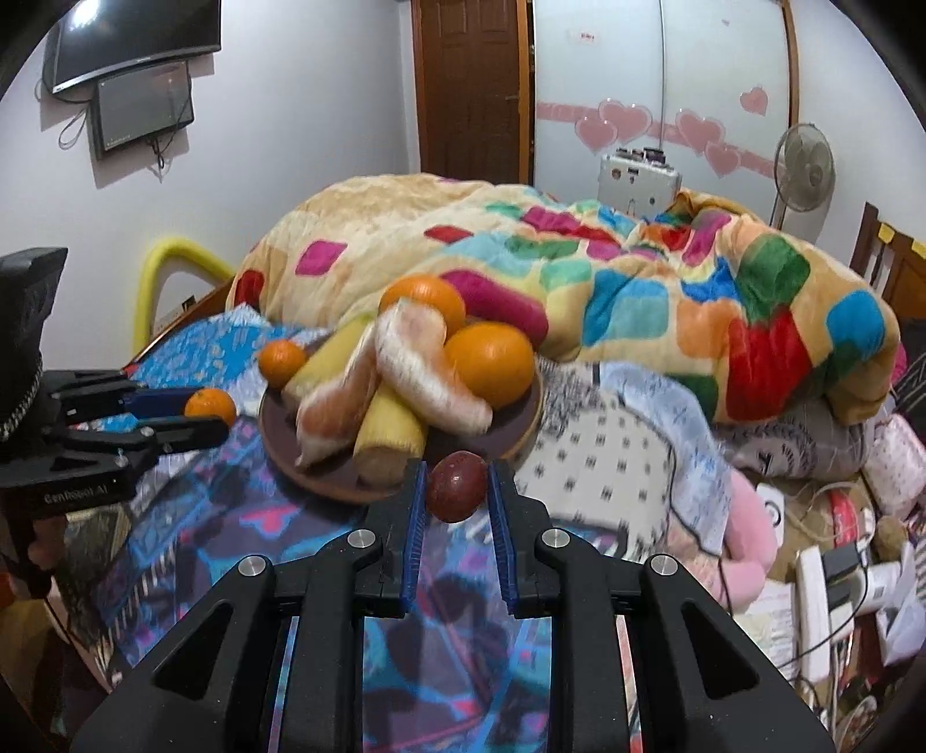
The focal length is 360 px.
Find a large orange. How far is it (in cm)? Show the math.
Pixel: (490, 354)
Opposite edges: (468, 326), (522, 394)
Span in pixels = √((522 - 468)² + (394 - 326)²) = 87 px
True span ≈ 5.5 cm
Distance from the camera = focal length × true span / span in pixels = 360 × 5.5 / 87 = 22.8 cm
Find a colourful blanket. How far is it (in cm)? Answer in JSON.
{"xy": [724, 304], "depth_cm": 38.7}
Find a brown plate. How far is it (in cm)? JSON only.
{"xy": [335, 479], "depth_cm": 18.4}
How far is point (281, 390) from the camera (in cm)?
23.3
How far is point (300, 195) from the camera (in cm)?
153.2
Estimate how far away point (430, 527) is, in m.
0.176
